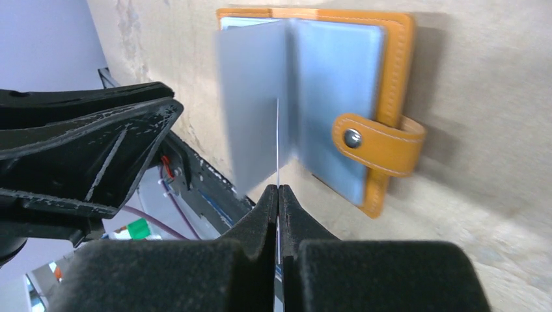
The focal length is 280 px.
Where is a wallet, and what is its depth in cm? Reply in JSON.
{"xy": [315, 62], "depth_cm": 15.0}
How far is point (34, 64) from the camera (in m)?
0.538
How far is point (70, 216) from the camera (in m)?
0.165
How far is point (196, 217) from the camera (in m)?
0.470
